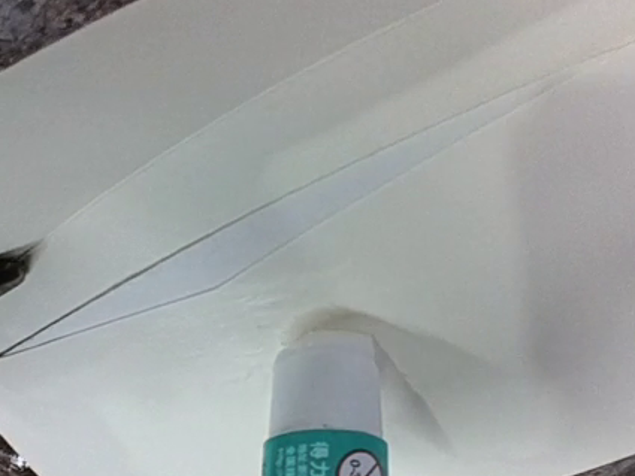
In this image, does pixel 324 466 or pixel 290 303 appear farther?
pixel 290 303

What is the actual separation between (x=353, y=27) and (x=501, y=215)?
41 mm

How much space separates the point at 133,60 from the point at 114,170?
2.2cm

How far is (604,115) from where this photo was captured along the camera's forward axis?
0.249 ft

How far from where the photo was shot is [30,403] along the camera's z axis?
13.4 cm

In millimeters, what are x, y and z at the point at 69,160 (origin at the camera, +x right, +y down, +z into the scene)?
(-51, -17, 96)

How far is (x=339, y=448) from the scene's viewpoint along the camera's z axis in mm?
78

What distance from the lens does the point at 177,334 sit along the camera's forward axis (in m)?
0.110

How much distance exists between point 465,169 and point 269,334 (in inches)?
2.05

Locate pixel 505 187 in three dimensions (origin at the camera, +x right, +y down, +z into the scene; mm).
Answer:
(32, -9, 84)

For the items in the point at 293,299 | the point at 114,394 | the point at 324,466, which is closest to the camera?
the point at 324,466

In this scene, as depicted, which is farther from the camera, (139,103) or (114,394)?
(114,394)

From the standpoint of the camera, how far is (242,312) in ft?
0.343

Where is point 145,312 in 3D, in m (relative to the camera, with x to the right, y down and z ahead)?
(-0.038, 0.016, 0.109)

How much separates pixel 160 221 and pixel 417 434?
0.243ft

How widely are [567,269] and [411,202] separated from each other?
0.032 m

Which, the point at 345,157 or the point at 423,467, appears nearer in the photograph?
the point at 345,157

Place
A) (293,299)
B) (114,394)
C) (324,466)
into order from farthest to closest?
(114,394)
(293,299)
(324,466)

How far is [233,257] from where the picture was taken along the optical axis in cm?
9.9

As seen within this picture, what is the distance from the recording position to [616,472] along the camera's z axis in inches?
4.17

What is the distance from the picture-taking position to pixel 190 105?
8.9 cm

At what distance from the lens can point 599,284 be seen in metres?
0.088

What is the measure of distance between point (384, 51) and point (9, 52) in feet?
0.250
